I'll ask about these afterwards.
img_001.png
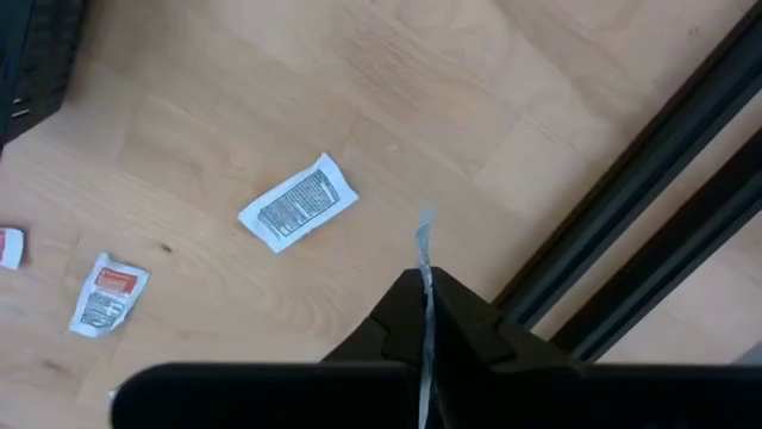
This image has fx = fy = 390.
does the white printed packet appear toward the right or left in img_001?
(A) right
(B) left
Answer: (B) left
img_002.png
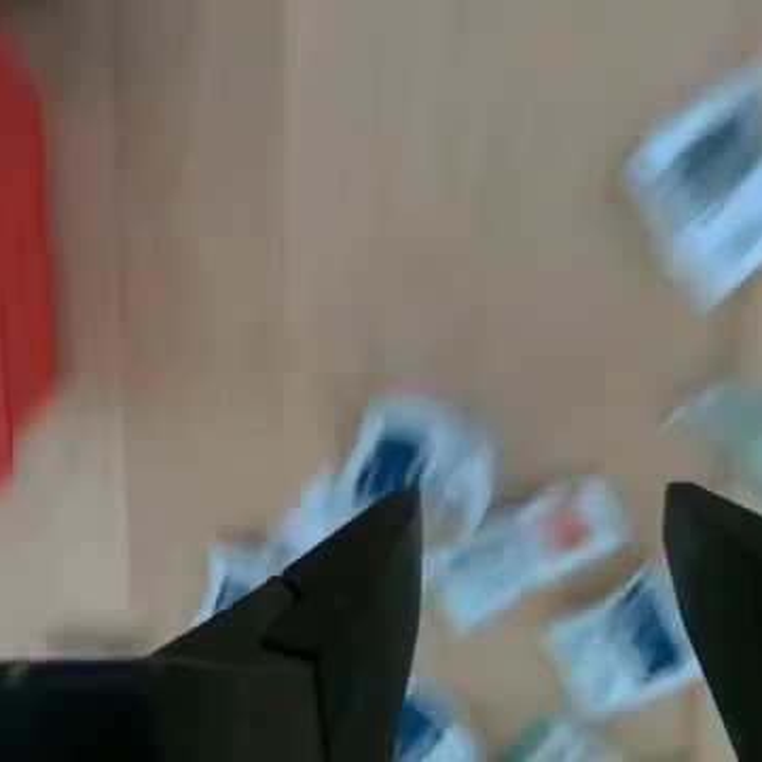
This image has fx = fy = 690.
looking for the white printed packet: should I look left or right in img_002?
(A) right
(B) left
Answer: (A) right
